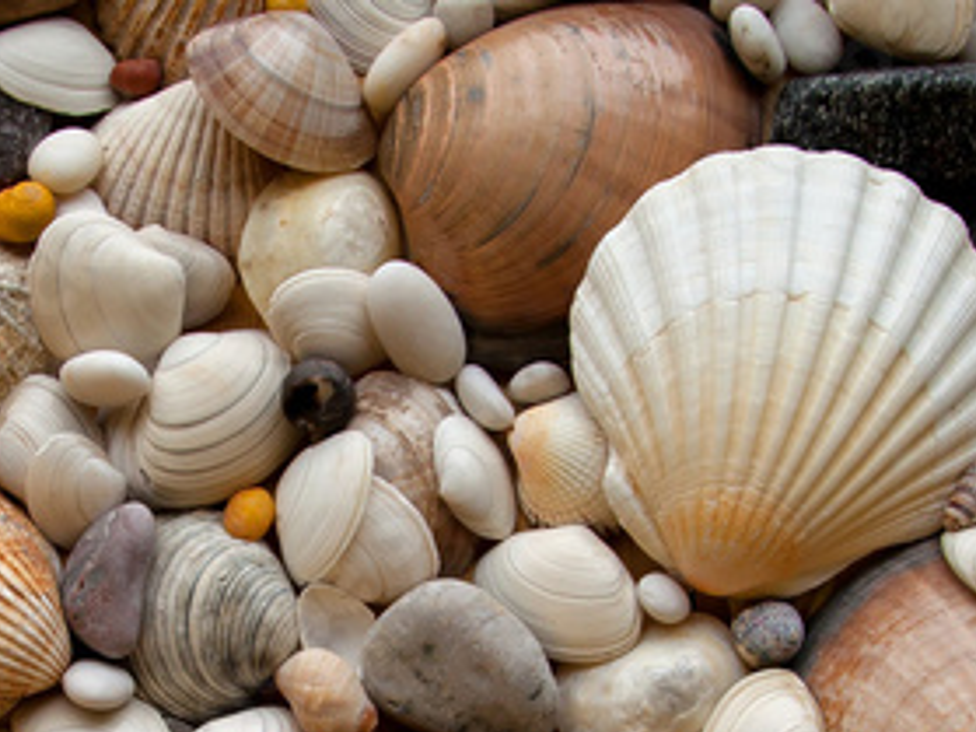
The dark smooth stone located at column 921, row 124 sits 430 millimetres from the camera.
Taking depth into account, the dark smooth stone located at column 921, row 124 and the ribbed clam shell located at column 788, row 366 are 62 millimetres apart.
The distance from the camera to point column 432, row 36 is 456 millimetres.
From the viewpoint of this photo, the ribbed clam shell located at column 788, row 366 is 425 millimetres away.
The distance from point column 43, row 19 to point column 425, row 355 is 125 millimetres.
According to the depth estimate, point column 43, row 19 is 473 millimetres from the camera.
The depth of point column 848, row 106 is 435 millimetres.
